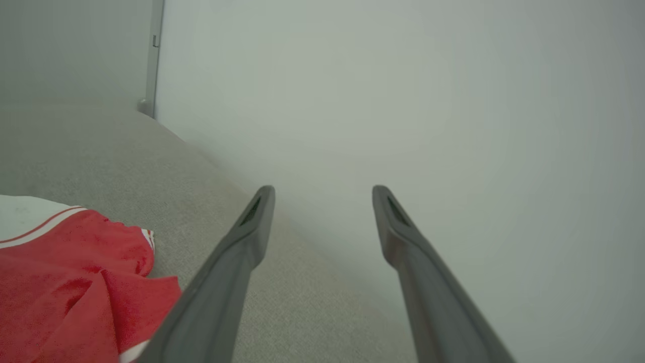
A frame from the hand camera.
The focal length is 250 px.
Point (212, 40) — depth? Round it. 69 centimetres
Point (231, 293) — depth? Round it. 7 centimetres
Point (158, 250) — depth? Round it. 29 centimetres
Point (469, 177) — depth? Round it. 42 centimetres
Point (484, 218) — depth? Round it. 42 centimetres
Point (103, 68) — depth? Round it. 71 centimetres
